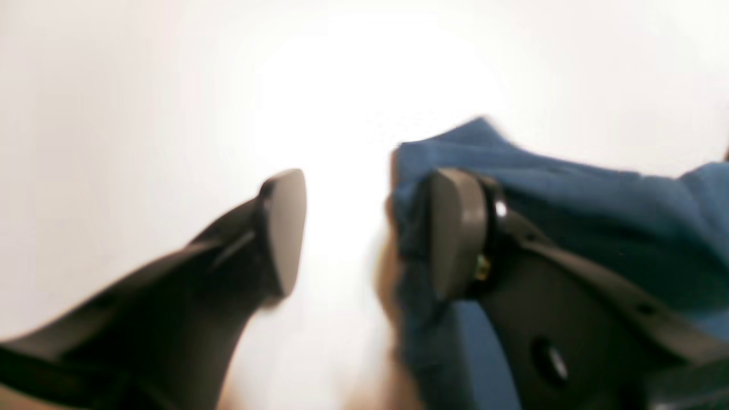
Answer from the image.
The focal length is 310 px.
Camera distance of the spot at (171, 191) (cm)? 11.5 centimetres.
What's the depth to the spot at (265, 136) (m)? 0.127 metres.
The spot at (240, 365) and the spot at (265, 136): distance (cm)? 8.8 centimetres.
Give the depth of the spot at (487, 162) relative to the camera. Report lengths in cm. 13.0 centimetres.
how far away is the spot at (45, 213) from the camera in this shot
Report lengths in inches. 4.2 inches.
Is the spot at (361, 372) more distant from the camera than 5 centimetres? Yes.
